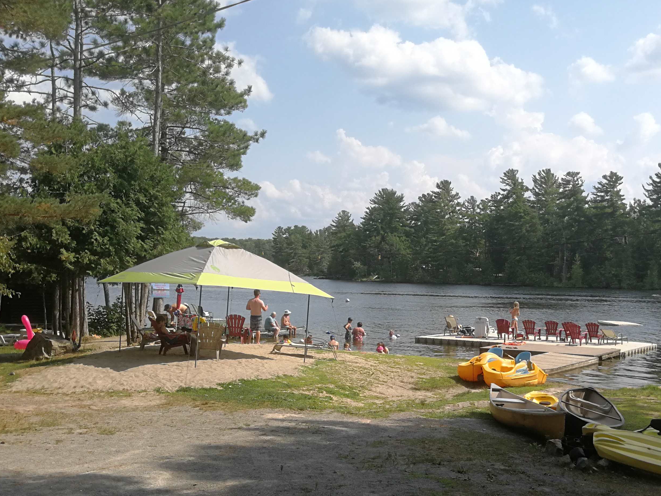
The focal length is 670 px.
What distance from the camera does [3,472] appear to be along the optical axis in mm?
7324

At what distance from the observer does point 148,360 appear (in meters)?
15.3

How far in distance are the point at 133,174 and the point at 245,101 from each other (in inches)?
455

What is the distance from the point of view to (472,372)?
17035mm

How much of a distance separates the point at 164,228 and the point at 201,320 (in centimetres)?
331

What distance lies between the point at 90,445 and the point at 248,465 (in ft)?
7.46

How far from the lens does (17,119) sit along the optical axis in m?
17.4

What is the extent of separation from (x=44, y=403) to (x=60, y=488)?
18.1ft

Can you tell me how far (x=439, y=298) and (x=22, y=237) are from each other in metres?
64.0

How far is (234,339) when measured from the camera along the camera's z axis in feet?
70.3

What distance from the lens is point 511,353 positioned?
75.2 ft

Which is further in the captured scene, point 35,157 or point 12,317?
point 12,317

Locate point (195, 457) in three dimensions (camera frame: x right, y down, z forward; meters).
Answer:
(-1.64, 2.57, 8.18)

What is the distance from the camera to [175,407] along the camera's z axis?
38.6 feet

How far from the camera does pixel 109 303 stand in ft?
107

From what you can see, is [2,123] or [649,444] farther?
[2,123]

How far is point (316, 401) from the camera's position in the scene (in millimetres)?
12889

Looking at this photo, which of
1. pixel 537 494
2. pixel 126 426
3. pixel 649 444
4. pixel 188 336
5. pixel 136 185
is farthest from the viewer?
pixel 136 185

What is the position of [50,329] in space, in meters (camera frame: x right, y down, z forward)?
(-10.65, 3.21, 26.64)

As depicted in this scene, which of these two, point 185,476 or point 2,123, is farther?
point 2,123

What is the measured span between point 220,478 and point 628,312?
56.7 m

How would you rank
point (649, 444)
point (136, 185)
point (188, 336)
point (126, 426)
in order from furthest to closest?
point (136, 185), point (188, 336), point (126, 426), point (649, 444)

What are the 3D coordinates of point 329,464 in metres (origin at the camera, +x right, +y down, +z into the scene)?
(-0.01, 2.67, 8.04)
